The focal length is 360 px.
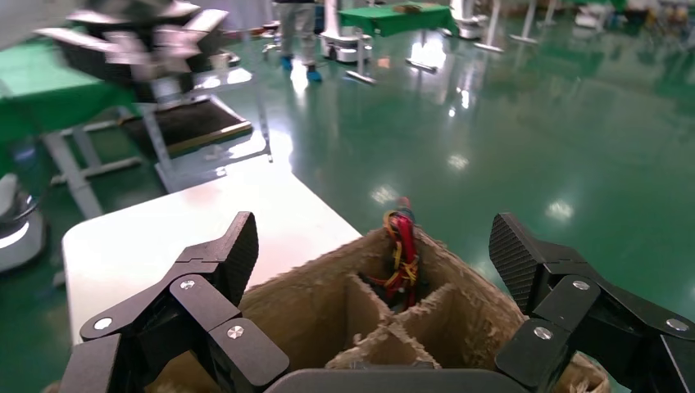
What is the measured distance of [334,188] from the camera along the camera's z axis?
2.280 m

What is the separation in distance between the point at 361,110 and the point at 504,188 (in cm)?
157.7

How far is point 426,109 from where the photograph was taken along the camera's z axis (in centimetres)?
331.1

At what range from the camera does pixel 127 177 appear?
2.241 meters

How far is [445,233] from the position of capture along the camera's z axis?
75.19 inches

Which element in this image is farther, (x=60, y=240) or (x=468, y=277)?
(x=60, y=240)

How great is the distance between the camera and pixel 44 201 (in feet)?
6.774

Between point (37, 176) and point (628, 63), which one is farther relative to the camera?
point (628, 63)

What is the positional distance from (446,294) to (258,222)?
0.609 meters

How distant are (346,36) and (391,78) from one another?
89.1 cm

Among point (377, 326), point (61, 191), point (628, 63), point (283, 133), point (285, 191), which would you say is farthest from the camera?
point (628, 63)

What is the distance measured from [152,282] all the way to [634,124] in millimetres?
3813

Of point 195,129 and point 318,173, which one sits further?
point 318,173

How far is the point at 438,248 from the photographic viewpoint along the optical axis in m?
0.433

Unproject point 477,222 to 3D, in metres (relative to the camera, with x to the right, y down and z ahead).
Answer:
(0.704, 0.121, 1.981)

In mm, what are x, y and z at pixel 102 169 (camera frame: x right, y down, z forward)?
(-1553, -191, 2215)

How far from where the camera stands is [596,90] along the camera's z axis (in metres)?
3.761

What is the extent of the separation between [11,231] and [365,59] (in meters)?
3.903

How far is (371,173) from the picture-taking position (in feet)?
7.962

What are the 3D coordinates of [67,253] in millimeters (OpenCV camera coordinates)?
(-645, 121, 806)

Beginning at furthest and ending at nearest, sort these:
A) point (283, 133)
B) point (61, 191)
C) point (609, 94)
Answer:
point (609, 94)
point (283, 133)
point (61, 191)

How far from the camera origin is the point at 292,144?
279.1 centimetres

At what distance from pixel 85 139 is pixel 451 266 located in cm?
243.6
